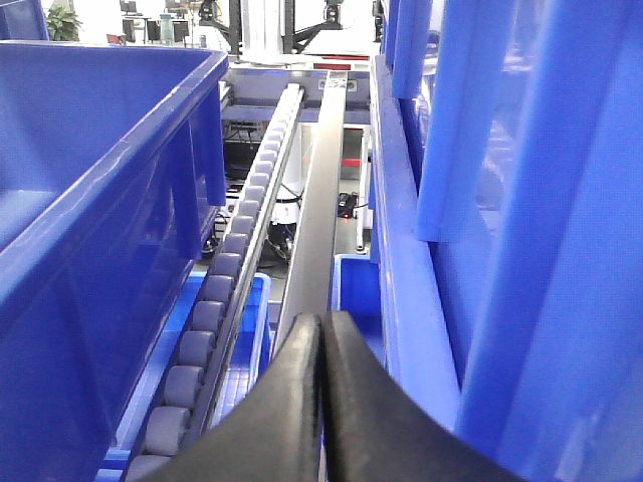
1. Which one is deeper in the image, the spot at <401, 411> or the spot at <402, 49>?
spot at <402, 49>
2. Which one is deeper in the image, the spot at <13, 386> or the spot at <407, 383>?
spot at <13, 386>
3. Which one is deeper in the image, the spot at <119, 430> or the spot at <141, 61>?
spot at <141, 61>
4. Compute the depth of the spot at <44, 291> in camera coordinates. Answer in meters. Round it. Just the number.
0.20
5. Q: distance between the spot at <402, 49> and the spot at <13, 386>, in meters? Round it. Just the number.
0.32
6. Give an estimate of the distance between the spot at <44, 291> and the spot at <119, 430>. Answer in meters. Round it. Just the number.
0.16
